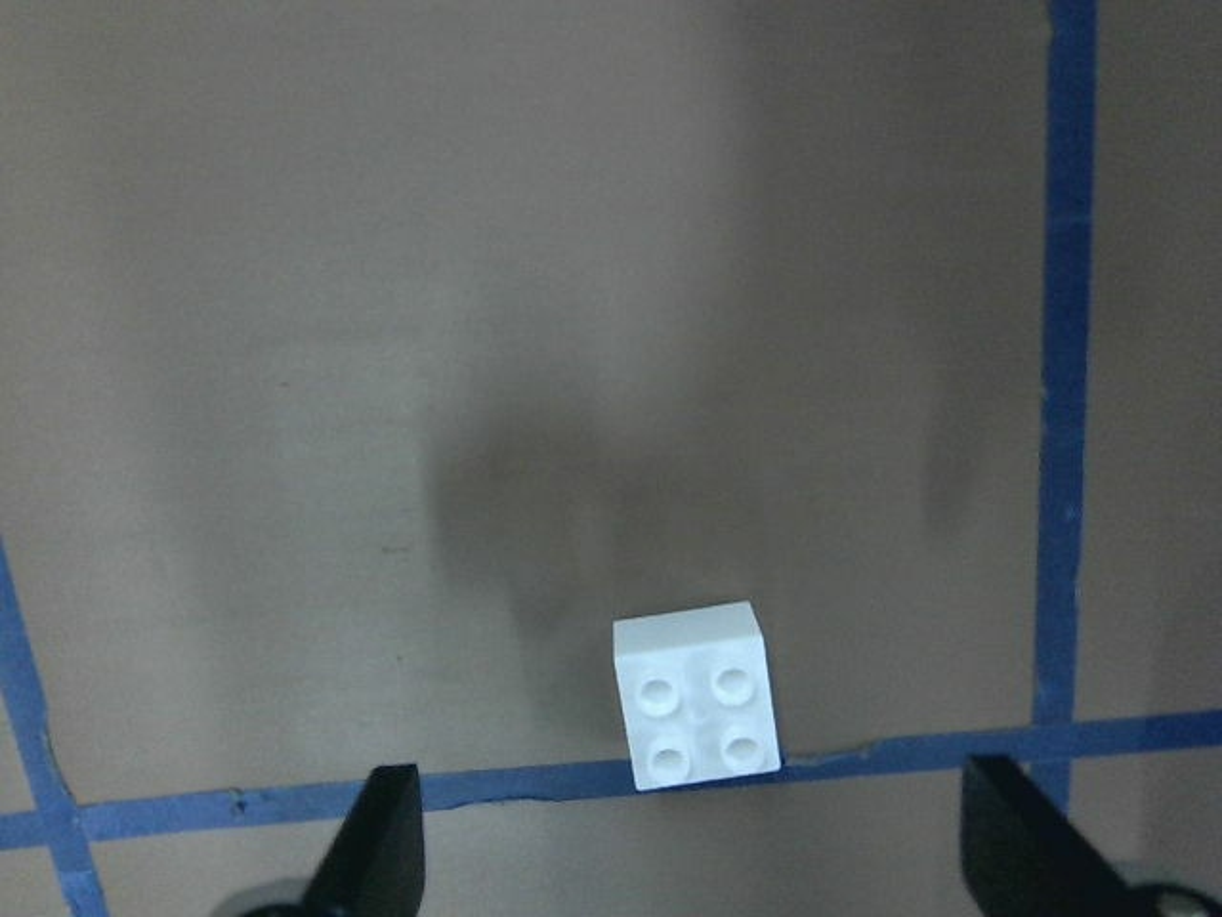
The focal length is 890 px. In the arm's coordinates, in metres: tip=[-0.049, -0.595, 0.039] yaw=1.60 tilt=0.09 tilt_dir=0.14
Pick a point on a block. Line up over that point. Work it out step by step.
Block: pixel (690, 667)
Where the gripper would land: (674, 708)
Offset right in the picture ≈ 0.003 m
Offset up in the picture ≈ 0.008 m
Picture right, in the arm's axes = (cos(yaw), sin(yaw)) = (cos(1.60), sin(1.60)) = (-0.029, 1.000)
Picture up, in the arm's axes = (-sin(yaw), cos(yaw)) = (-1.000, -0.029)
Move = offset right × picture right + offset up × picture up = 0.003 × (-0.029, 1.000) + 0.008 × (-1.000, -0.029) = (-0.008, 0.003) m
New position = tip + move = (-0.049, -0.595) + (-0.008, 0.003) = (-0.057, -0.592) m
Length of the move = √((-0.008)² + 0.003²) = 0.009 m
Lined up before moving (within 0.02 m)? 0.009 < 0.02, so yes
